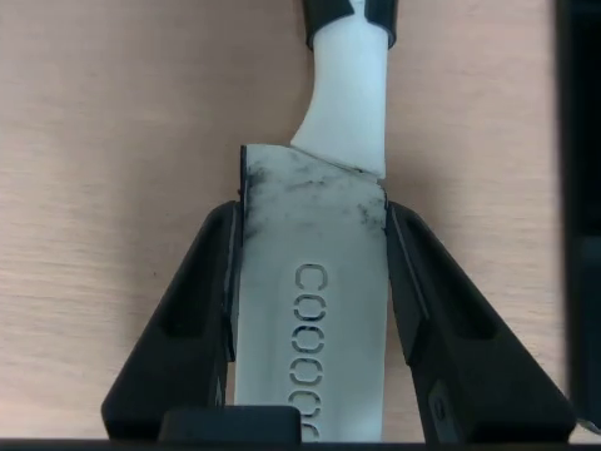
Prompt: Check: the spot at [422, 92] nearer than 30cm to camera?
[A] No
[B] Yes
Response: B

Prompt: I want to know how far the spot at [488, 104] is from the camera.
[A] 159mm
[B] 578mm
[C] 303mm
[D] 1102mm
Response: A

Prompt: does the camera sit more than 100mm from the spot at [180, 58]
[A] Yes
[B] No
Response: A

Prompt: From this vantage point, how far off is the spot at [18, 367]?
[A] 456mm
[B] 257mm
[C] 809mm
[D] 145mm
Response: D

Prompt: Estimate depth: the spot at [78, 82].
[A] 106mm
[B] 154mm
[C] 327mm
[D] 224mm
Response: B

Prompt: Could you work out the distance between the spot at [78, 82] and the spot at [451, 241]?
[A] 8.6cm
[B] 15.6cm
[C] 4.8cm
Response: B

